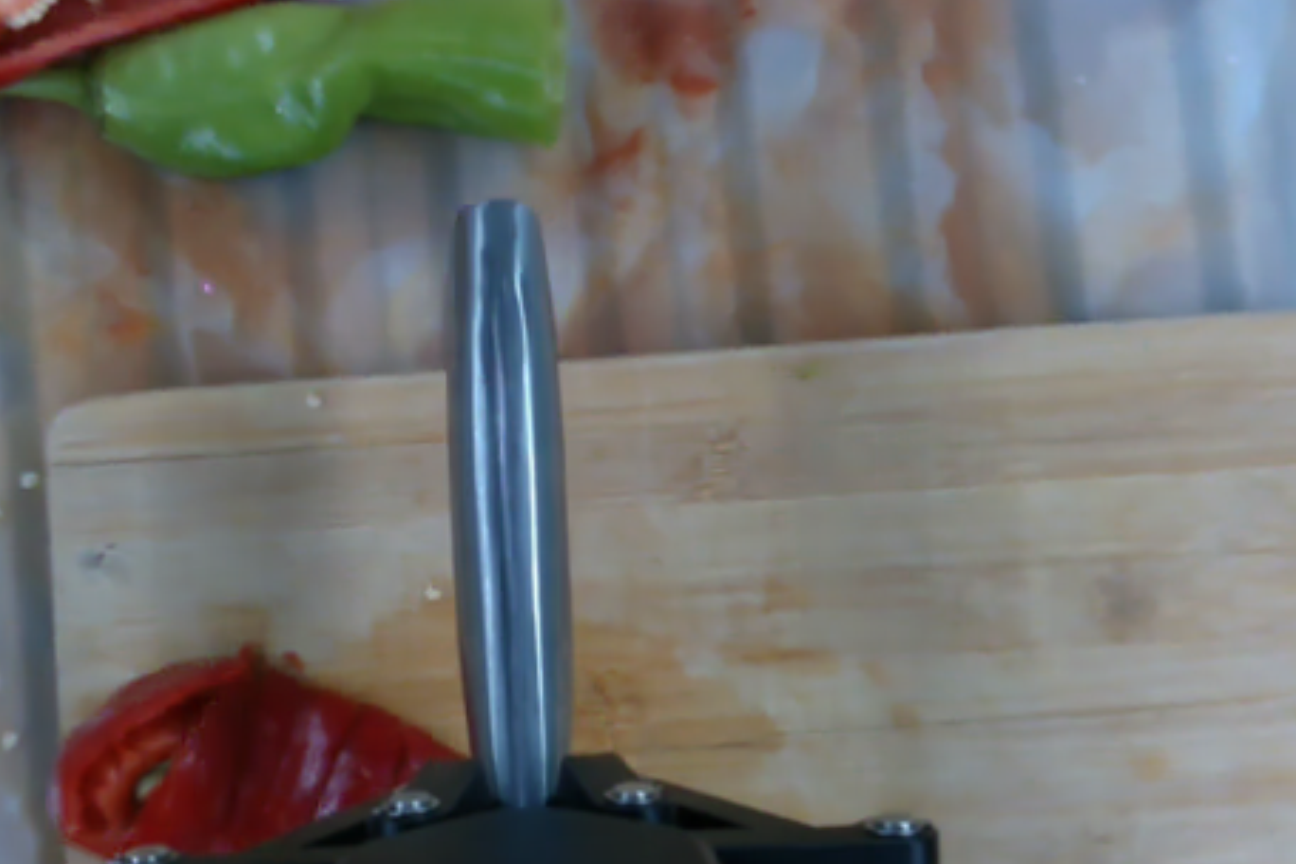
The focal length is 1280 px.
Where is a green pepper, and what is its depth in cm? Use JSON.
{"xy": [234, 95], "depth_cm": 32.5}
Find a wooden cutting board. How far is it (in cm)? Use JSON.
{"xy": [993, 572], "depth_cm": 31.9}
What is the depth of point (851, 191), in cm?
34.3
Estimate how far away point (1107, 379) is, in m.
0.32
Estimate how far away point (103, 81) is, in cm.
32.6
